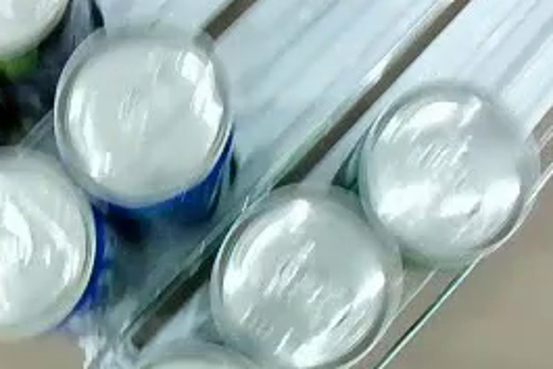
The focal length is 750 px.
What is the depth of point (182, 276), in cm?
34.2
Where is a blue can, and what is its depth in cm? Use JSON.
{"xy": [145, 128], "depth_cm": 21.2}
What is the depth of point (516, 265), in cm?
34.3
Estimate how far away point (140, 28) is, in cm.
21.6
